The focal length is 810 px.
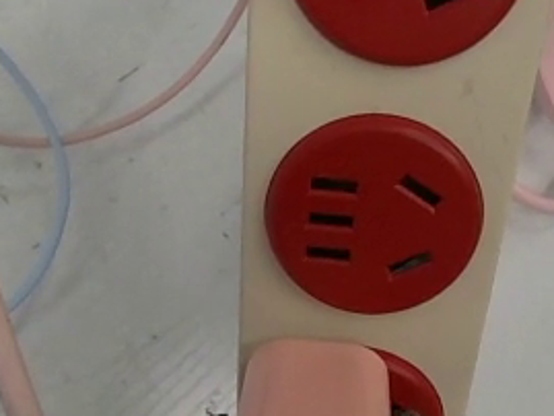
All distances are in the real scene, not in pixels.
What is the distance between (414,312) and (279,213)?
31mm

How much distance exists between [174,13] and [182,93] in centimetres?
3.1

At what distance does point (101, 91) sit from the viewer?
29.2cm

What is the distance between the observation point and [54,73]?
0.286 metres

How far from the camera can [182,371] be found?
0.277 meters

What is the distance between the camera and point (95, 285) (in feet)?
0.896

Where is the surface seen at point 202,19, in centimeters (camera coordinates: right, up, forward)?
(-2.7, 7.1, 31.7)

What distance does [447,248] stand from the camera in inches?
5.10

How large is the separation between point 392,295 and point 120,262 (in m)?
0.161

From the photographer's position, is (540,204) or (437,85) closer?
(437,85)

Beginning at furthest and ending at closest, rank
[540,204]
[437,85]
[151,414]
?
[540,204] > [151,414] > [437,85]

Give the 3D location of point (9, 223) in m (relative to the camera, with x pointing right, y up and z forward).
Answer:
(-0.085, -0.006, 0.266)

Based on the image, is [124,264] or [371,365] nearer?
[371,365]

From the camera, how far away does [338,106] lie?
126 millimetres

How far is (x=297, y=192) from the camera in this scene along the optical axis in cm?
12.9

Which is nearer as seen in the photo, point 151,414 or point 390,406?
point 390,406

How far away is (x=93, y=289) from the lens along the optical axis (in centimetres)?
27.2

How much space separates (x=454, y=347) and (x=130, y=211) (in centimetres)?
16.7

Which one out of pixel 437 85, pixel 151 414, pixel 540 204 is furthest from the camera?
pixel 540 204

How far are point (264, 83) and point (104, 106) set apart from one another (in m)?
0.176

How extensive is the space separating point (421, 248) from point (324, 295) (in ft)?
0.061

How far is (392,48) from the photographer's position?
0.120m

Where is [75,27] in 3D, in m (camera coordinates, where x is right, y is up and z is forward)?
(-0.069, 0.062, 0.294)
